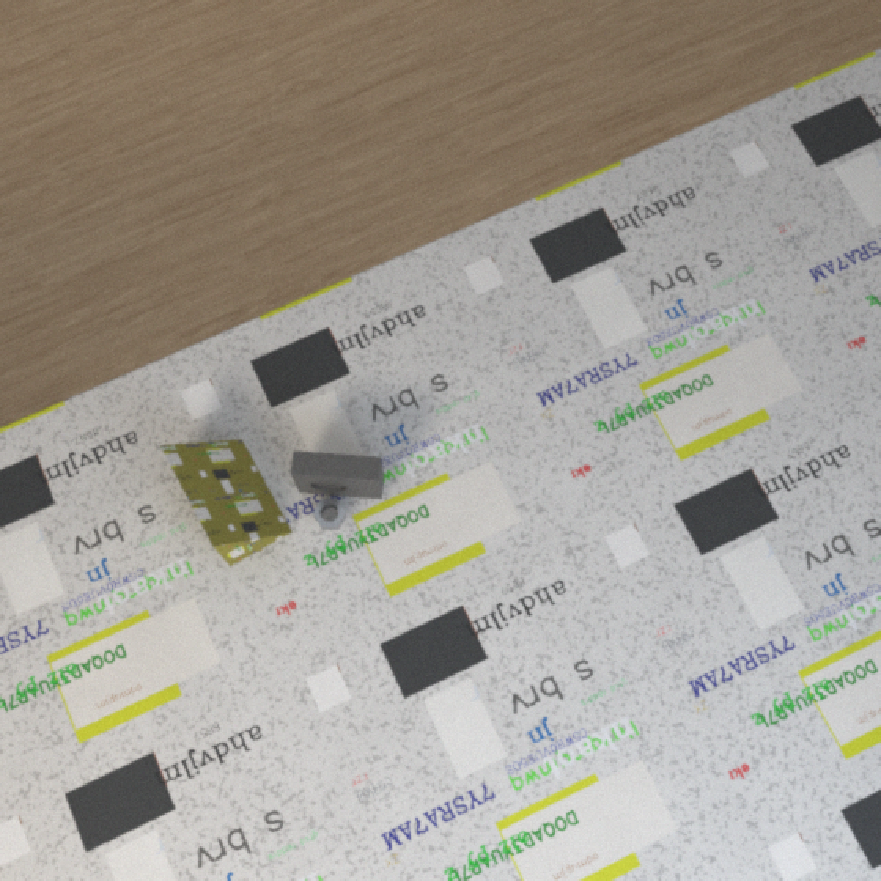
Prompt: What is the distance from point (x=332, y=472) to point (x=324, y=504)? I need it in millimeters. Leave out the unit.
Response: 54

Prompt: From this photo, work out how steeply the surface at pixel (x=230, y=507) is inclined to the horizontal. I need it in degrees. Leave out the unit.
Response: 54

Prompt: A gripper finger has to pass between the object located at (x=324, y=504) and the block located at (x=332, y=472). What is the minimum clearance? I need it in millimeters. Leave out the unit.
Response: 6

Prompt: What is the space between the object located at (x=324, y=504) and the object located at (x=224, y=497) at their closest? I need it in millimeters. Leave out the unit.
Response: 23

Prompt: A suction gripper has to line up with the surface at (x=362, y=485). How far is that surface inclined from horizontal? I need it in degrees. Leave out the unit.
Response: 88

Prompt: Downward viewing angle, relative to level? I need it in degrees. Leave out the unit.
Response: 73

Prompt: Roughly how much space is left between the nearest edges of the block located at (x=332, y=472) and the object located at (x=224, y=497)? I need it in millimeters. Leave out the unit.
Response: 22

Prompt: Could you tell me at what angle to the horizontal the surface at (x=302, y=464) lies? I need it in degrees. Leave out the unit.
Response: 0

